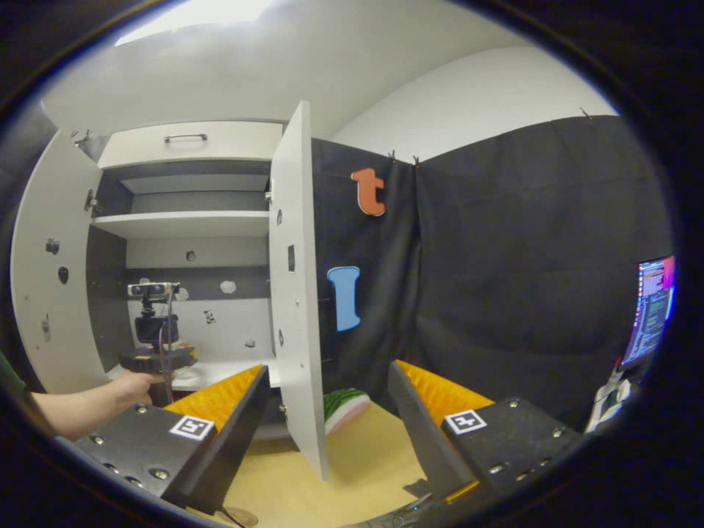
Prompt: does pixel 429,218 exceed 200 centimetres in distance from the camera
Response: no

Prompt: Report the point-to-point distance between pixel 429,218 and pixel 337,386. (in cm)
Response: 107.2 centimetres

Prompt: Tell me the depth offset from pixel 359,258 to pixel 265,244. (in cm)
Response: -30.0 centimetres

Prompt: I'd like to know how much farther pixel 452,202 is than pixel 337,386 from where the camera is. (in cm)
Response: 18.1 centimetres

